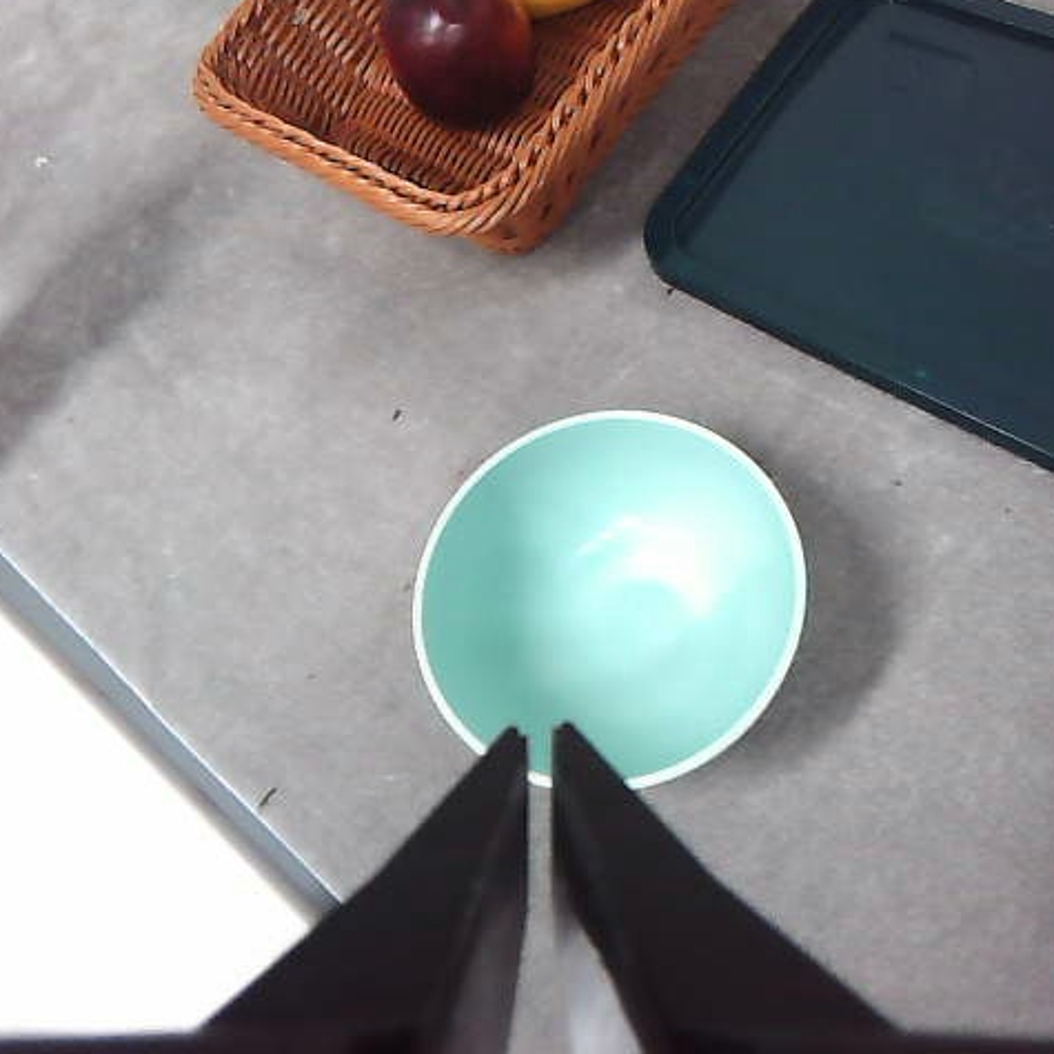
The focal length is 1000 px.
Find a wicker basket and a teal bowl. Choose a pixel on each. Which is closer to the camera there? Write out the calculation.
Wicker basket: pixel (291, 76), depth ≈ 46.1 cm
Teal bowl: pixel (613, 582), depth ≈ 35.4 cm
Compare the depths: 35.4 < 46.1
Closer to the camera: teal bowl
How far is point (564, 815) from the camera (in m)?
0.100
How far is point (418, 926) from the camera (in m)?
0.078
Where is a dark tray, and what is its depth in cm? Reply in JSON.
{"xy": [957, 194], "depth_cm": 36.8}
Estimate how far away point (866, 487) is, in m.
0.342
